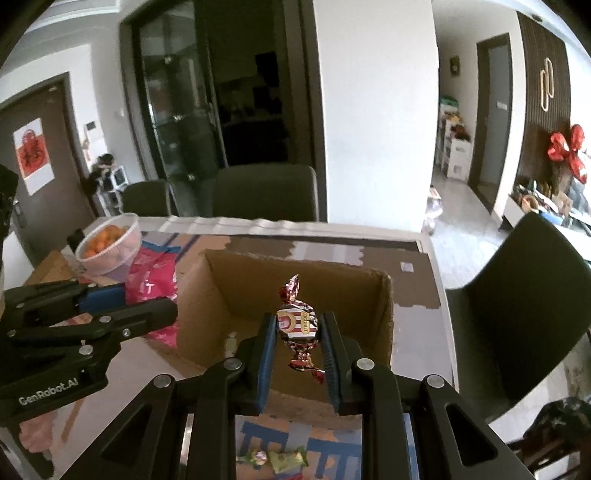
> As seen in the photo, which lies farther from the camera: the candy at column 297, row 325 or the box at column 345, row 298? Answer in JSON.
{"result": "box"}
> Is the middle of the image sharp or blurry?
Fairly sharp
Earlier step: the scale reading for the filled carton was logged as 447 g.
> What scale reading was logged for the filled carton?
The logged reading was 447 g.
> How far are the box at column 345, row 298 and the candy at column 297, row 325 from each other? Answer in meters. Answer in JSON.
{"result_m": 0.170}
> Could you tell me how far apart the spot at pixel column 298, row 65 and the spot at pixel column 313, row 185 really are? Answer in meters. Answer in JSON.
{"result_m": 0.935}
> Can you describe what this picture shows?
A black robotic gripper holds a shiny wrapped candy in front of an open cardboard box on a table, with dark chairs and a hallway beyond.
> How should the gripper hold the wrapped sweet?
Gently, without crushing it
